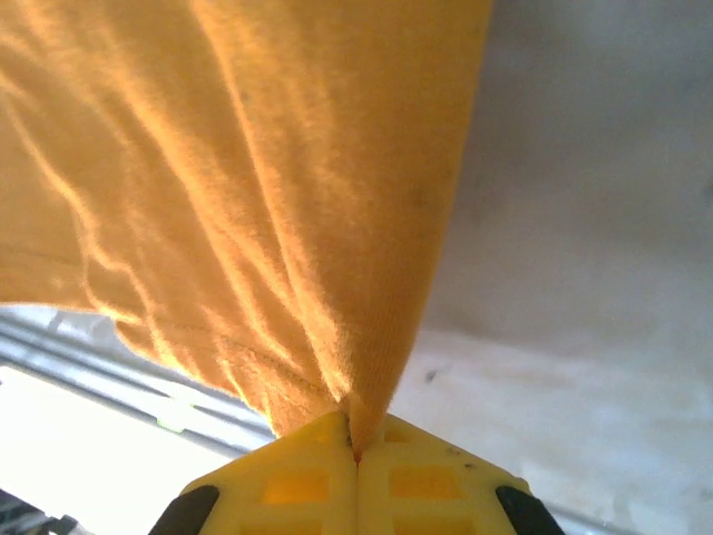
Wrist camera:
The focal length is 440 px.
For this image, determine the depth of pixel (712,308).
3.0 inches, roughly.
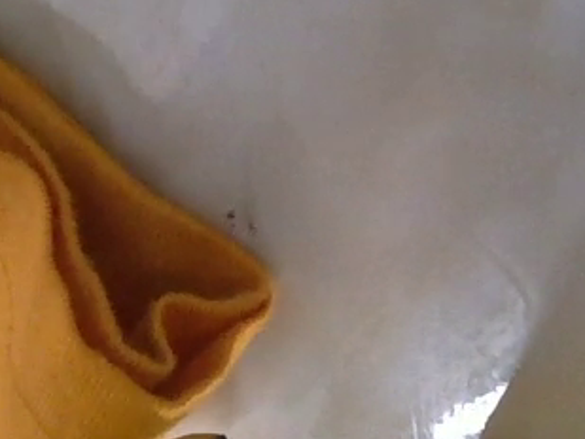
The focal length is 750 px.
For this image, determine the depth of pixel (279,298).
3.4 inches, roughly.
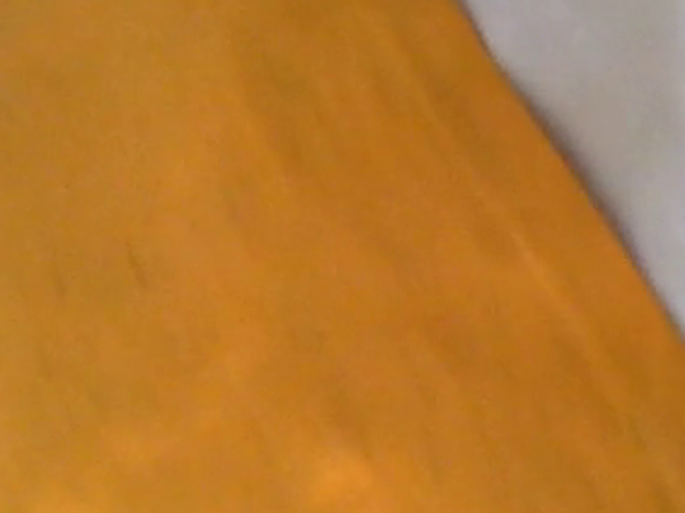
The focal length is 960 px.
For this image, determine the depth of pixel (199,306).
10.0 inches, roughly.
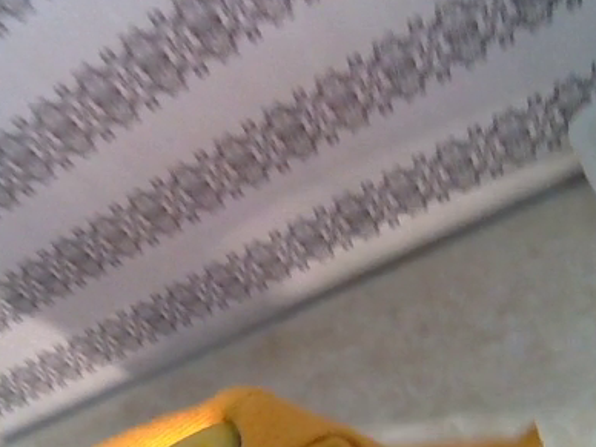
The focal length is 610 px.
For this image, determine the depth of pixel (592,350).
20.1 inches, roughly.
